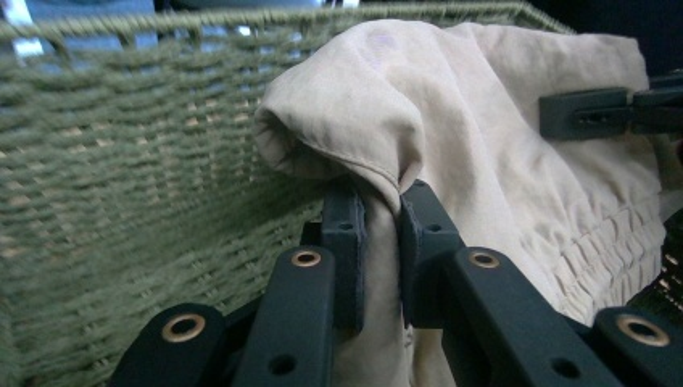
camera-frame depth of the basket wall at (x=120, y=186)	17.9 centimeters
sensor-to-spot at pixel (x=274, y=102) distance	10.2 centimeters
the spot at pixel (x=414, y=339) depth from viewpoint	9.6 centimeters
